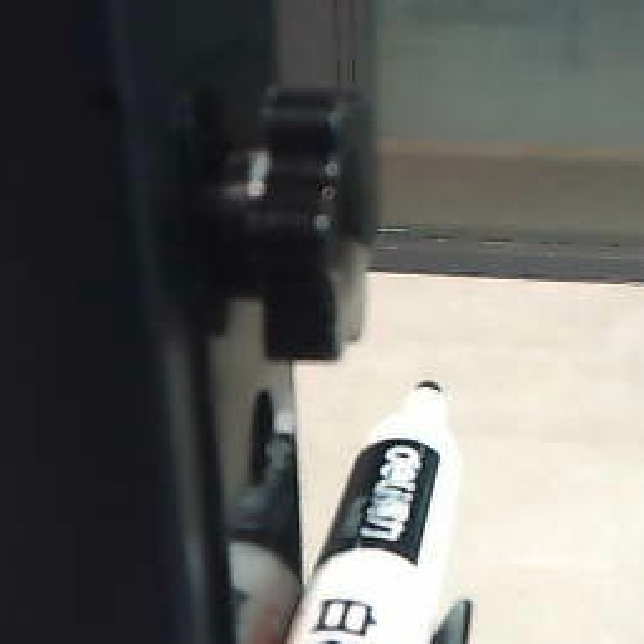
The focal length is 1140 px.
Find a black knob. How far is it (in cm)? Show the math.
Location: (293, 197)
Opposite edges: (294, 89), (294, 358)
Span in the image = 358 - 89 = 269 px
Real span ~ 2.3 cm
Depth = focal length * real span / span in the image = 1140 * 2.3 / 269 = 9.7 cm
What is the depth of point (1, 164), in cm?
8.1
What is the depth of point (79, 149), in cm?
8.0
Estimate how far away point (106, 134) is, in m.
0.08
